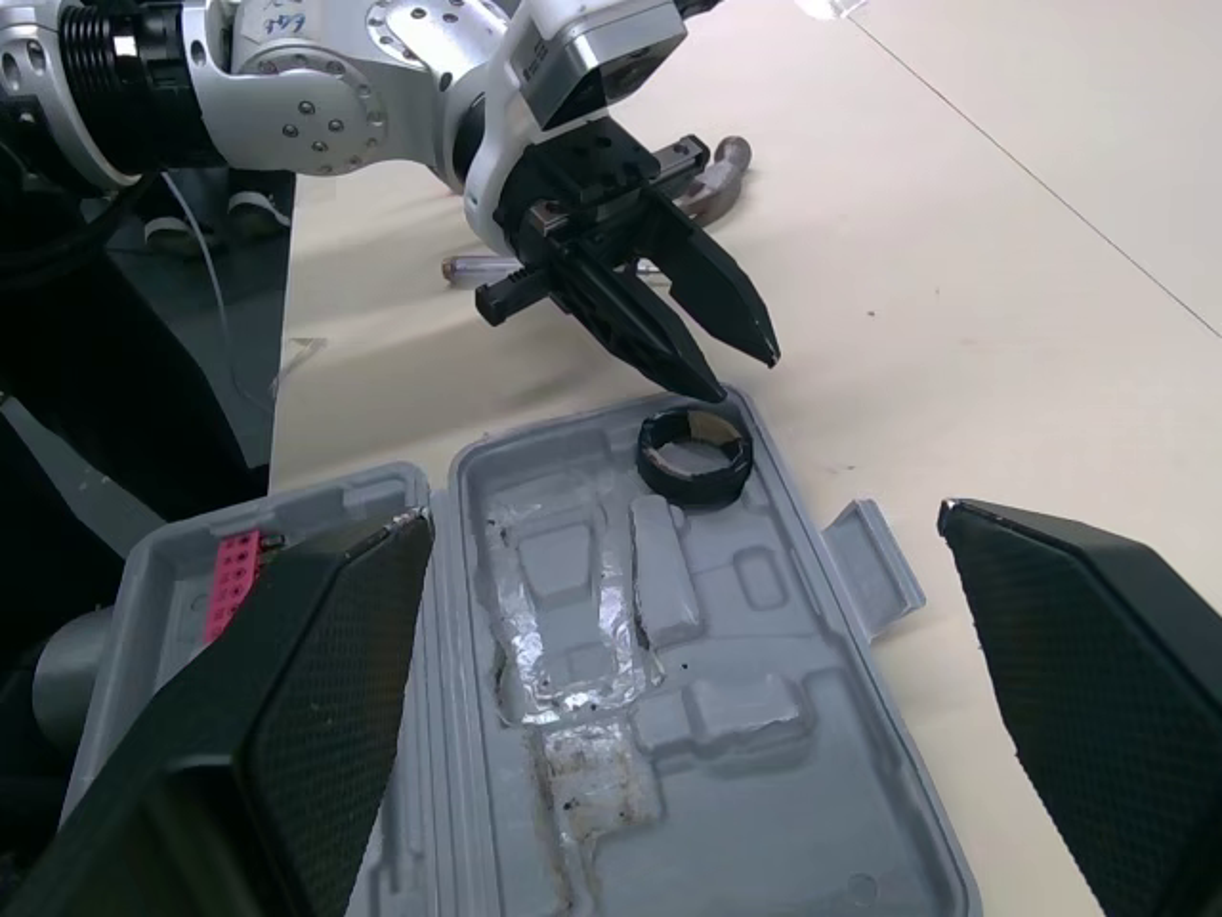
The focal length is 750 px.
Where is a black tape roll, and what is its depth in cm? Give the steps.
Pixel: (684, 425)
Endpoints: (636, 458), (753, 458)
Apparent size = 753 − 636 = 117 px
Actual size ≈ 4.2 cm
Depth = focal length × actual size / apparent size = 750 × 4.2 / 117 = 26.9 cm
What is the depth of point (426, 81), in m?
0.263
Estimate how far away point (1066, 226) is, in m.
0.366
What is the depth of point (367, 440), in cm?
33.2
